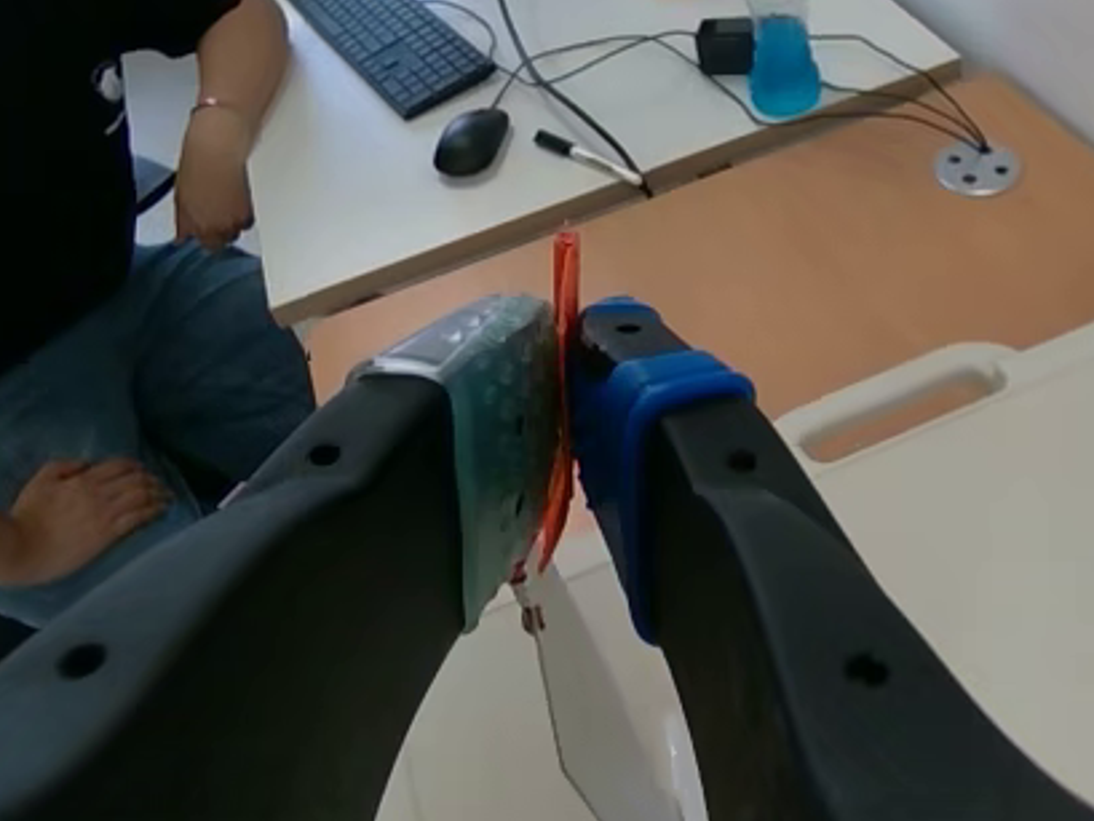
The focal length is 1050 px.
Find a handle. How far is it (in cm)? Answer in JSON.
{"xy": [980, 359], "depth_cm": 50.7}
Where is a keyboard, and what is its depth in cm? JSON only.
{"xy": [391, 38], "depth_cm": 119.3}
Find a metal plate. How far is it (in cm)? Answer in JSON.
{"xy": [974, 172], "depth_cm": 92.4}
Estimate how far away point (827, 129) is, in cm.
99.7
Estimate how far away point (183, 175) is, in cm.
106.8
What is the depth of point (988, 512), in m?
0.441
